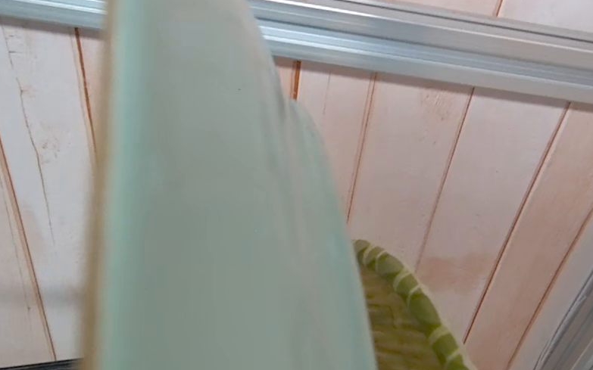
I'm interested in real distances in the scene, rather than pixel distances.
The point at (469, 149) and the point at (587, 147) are 8.6 cm apart.
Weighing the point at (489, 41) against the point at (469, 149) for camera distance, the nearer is the point at (489, 41).
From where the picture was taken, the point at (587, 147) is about 35.4 cm away.
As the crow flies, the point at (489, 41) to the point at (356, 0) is 7.6 cm.
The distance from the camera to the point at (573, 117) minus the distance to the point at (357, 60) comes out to 5.8 cm.
